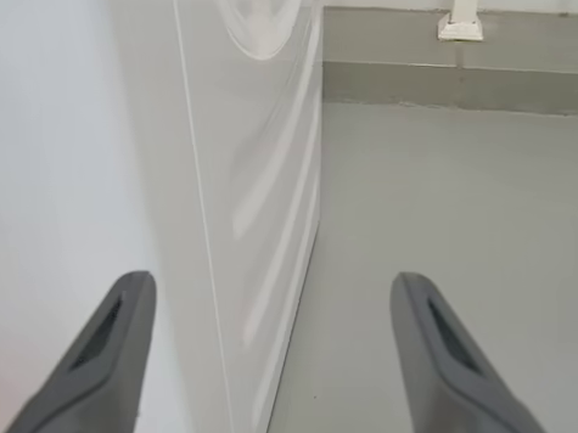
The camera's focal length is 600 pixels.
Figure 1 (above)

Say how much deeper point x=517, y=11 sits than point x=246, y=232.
74.5 cm
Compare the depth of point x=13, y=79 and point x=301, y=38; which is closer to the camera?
point x=13, y=79
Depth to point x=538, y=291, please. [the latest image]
64.7 cm
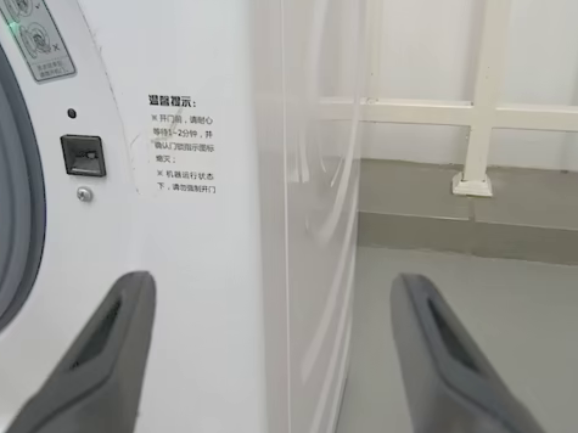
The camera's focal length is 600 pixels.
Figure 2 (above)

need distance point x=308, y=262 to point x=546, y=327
63.2 cm
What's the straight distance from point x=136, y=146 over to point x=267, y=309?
10.6 cm
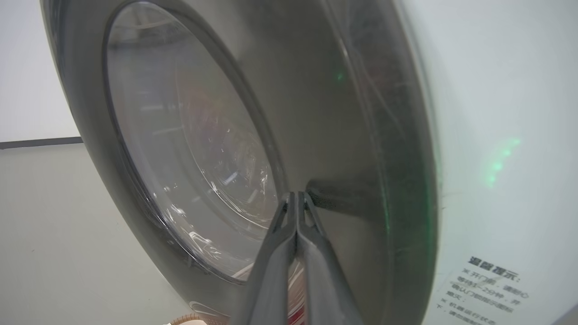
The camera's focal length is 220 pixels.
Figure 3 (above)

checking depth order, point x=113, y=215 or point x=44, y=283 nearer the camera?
point x=44, y=283
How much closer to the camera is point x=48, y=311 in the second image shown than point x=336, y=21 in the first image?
68.0 cm
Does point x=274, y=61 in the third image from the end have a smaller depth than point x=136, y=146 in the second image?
no
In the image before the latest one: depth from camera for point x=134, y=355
8.8 cm
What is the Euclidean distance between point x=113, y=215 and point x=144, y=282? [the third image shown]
36.4 cm
